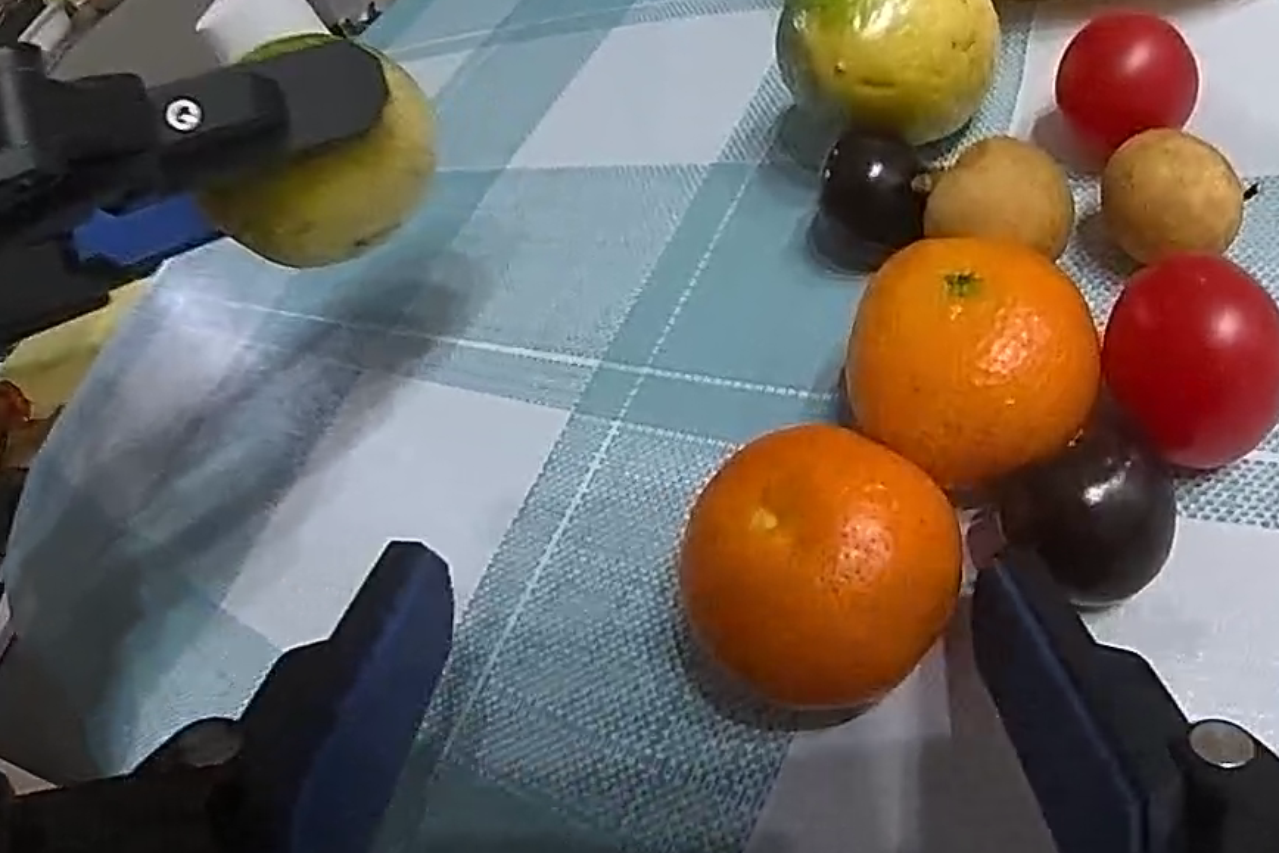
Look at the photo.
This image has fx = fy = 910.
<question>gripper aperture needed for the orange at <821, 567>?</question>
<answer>3.7cm, roughly.</answer>
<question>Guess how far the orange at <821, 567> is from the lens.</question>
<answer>About 10.7cm.</answer>
